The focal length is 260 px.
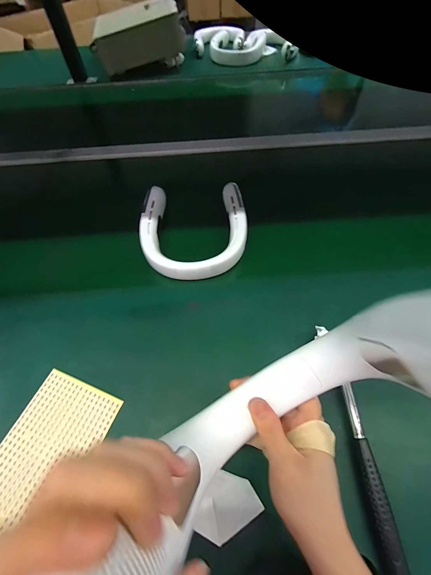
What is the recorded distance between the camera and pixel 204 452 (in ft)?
0.68

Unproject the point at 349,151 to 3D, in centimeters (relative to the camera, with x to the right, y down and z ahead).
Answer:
(55.3, -56.5, 109.7)

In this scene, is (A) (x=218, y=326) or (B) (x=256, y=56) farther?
(B) (x=256, y=56)

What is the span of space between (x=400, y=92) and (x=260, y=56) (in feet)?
1.95

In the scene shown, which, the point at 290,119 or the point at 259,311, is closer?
the point at 259,311

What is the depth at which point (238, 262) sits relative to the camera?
18.52 inches

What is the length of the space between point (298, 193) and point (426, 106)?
1.852ft

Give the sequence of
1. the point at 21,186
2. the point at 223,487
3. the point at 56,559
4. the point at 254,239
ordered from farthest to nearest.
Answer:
the point at 21,186 > the point at 254,239 > the point at 223,487 > the point at 56,559

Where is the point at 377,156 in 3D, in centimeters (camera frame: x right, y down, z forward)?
(66.8, -54.2, 109.3)

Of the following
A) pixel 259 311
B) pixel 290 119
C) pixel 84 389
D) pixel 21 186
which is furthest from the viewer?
pixel 290 119

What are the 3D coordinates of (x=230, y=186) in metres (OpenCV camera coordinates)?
(0.030, -0.197, 0.515)

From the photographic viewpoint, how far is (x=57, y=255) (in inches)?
20.05

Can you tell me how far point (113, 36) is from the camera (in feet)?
2.72

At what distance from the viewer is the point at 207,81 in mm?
943

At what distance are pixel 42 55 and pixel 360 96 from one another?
1.33m

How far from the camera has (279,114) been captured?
4.943 ft

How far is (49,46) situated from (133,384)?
57.20 inches

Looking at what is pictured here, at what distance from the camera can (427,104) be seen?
41.66 inches

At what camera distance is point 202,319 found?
409mm

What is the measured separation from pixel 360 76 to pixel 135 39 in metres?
0.86

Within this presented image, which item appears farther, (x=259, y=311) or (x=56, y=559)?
(x=259, y=311)

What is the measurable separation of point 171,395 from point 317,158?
3.788 ft

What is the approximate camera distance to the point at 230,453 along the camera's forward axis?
0.710ft
